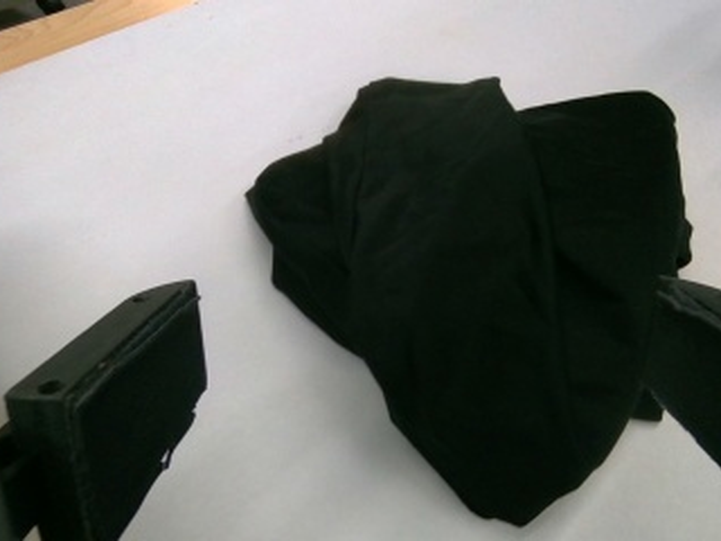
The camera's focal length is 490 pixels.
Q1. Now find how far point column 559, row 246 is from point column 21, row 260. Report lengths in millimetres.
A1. approx 246 mm

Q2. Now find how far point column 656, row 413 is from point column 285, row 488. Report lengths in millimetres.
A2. approx 149 mm

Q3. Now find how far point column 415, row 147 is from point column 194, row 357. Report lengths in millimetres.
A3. approx 146 mm

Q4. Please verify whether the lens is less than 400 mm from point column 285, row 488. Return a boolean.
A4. true

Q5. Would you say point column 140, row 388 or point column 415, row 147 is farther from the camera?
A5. Probably point column 415, row 147.

